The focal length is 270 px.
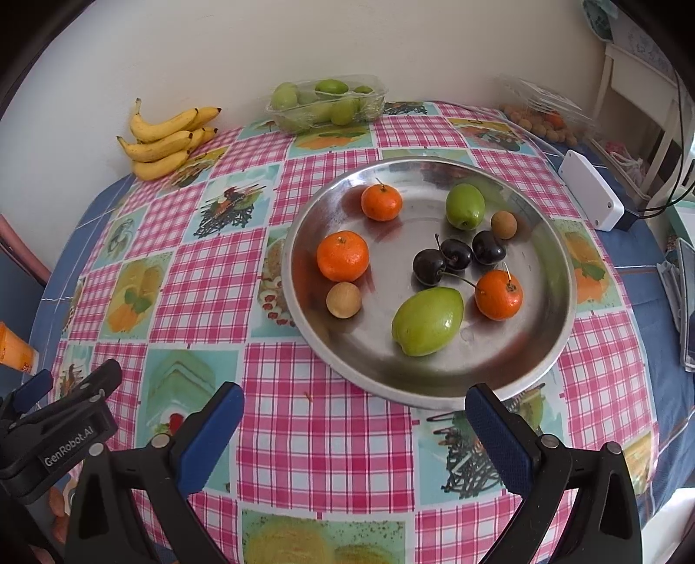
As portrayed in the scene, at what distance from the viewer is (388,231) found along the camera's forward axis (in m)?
0.237

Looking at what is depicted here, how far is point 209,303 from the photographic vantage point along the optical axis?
0.224 metres

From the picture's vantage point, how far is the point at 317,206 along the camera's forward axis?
22.1cm

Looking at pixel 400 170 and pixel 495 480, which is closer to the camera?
pixel 495 480

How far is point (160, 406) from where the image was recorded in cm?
18.0

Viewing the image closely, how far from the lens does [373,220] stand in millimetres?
244

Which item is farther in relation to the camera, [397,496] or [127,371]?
[127,371]

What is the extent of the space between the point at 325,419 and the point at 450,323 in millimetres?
103

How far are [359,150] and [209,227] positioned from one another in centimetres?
21.0

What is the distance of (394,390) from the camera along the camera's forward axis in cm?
14.1

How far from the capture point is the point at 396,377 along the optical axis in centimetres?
16.7

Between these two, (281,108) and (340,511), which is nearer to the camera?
(340,511)

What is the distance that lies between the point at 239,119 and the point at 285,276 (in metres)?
0.460

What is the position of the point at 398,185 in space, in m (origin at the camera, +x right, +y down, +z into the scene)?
(0.047, -0.122, 0.250)

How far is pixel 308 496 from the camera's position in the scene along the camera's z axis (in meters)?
0.143

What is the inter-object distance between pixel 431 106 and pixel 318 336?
458 millimetres

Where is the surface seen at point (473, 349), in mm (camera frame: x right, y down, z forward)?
(88, 32, 179)

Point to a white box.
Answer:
[589, 196]
